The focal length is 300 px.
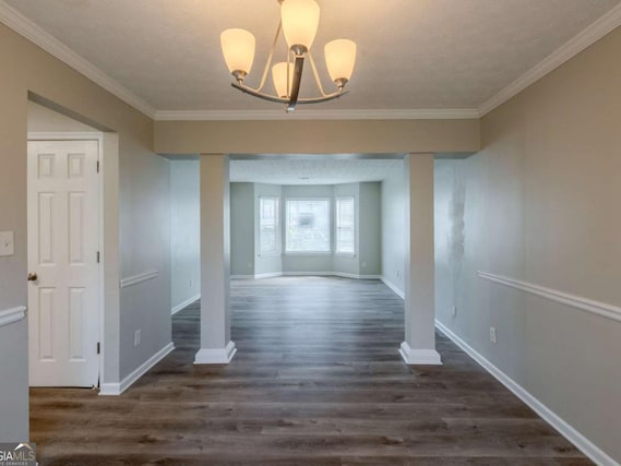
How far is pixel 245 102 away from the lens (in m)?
2.71

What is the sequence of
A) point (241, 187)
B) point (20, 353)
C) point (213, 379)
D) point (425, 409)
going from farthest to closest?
point (241, 187), point (213, 379), point (425, 409), point (20, 353)

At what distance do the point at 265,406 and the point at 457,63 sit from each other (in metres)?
2.86

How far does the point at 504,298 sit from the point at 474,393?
2.72 feet

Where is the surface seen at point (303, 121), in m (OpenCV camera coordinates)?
(-0.06, -1.09, 2.97)

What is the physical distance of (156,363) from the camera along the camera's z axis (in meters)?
3.06

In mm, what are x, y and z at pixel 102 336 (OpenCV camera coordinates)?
(-1733, 862, 2550)

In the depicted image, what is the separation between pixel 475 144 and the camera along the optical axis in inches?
116

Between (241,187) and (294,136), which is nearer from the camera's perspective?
(294,136)

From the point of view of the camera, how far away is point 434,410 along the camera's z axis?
224 cm

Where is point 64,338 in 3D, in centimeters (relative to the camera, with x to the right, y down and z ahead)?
(-206, 89, 258)

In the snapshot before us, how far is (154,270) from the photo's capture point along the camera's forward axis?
3.05 m

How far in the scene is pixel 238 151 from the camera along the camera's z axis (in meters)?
2.99

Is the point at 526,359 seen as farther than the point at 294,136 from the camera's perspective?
No

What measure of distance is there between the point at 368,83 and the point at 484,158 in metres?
1.39

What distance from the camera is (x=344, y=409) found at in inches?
89.1

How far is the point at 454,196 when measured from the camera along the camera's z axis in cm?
347

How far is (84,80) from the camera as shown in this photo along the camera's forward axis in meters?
2.17

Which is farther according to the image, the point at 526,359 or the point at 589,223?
the point at 526,359

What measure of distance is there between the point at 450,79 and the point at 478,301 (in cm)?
209

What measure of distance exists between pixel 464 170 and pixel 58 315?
4.06m

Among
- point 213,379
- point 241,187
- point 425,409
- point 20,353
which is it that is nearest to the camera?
point 20,353

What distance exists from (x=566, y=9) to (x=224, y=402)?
3.30 m
